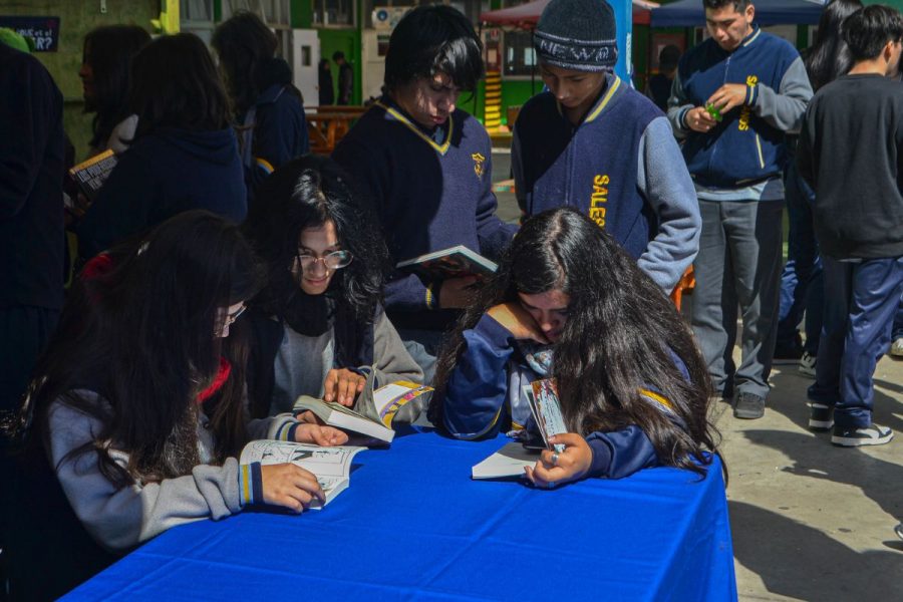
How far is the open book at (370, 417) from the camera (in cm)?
258.6
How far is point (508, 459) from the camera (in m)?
2.41
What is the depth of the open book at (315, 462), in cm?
234.0
